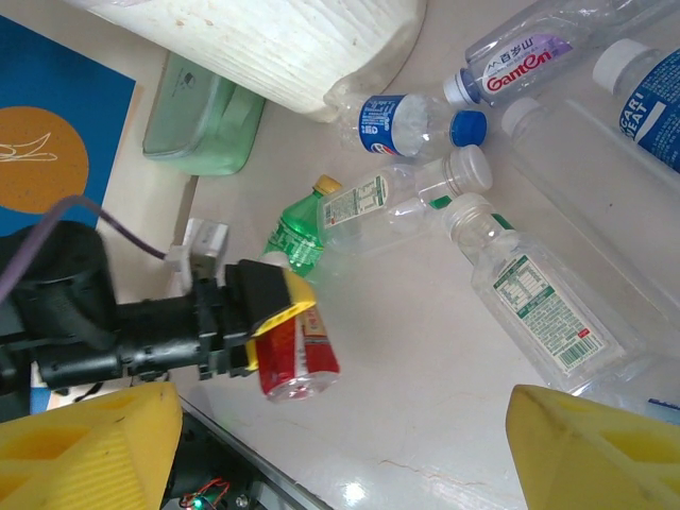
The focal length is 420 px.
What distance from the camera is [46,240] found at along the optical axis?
25.1 cm

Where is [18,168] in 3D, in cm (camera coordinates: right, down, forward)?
(-48.2, -13.1, 62.4)

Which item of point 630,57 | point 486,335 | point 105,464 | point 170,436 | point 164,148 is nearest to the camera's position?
point 105,464

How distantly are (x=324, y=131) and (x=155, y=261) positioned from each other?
1.450 feet

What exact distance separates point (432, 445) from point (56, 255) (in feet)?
1.002

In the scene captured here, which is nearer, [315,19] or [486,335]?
[486,335]

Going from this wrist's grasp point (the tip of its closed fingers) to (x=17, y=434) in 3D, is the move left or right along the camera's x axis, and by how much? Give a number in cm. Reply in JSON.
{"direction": "left", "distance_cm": 5.4}

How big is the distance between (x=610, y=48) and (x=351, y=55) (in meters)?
0.232

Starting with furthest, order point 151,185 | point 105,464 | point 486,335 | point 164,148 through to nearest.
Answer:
point 151,185
point 164,148
point 486,335
point 105,464

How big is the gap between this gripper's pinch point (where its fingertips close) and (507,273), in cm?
20.9

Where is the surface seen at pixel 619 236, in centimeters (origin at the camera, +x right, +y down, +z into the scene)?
(16.1, -1.1, 23.7)

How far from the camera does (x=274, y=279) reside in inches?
12.80

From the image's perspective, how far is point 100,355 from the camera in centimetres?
29.0

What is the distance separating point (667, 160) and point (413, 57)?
0.950 ft

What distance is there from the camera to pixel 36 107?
0.632 meters

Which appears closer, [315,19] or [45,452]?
[45,452]

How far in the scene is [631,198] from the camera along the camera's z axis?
0.236 m

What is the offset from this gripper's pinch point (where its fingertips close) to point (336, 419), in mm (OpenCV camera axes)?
(-3, 131, 323)

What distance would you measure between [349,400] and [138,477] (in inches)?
13.86

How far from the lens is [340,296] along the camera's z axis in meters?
0.449

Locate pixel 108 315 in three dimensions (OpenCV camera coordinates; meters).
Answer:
(-0.152, 0.040, 0.275)

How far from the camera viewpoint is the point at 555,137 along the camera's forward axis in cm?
27.3

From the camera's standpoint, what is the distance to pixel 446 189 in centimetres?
34.0

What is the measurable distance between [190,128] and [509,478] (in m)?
0.573

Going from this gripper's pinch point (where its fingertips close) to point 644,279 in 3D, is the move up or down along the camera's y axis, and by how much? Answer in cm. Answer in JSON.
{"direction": "up", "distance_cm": 2.0}

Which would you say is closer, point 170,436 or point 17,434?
point 17,434

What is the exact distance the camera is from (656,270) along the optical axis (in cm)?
22.1
